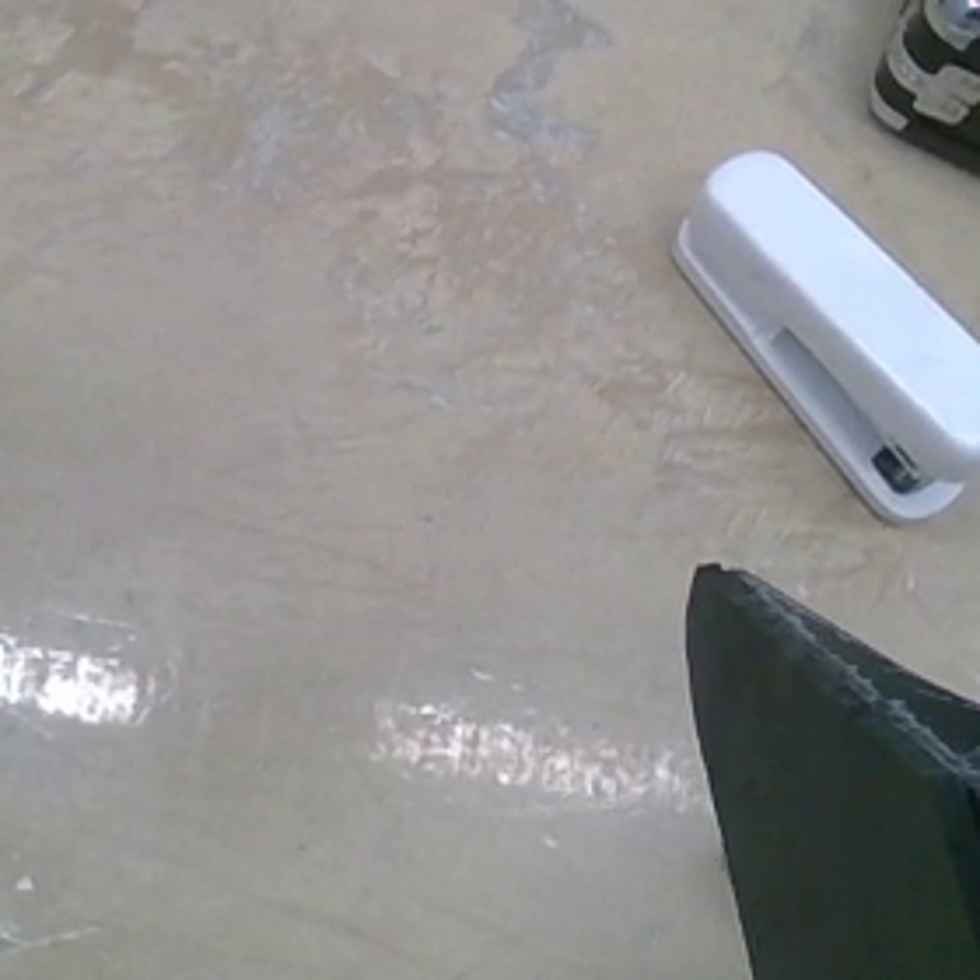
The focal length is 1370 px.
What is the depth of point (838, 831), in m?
0.104
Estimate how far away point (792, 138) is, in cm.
41.6
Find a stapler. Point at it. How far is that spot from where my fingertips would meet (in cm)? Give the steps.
Where the fingertips would meet: at (296, 590), depth ≈ 14.8 cm
Stapler: at (904, 404), depth ≈ 33.4 cm
Forward = object depth - fingertip depth = 33.4 - 14.8 = 18.6 cm
Right of the fingertips ≈ 13.9 cm
Down from the fingertips ≈ -1.5 cm
Total distance = sqrt(forward^2 + right^2 + down^2) = sqrt(18.6^2 + 13.9^2 + (-1.5)^2) = 23.3 cm
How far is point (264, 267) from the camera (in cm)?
38.5
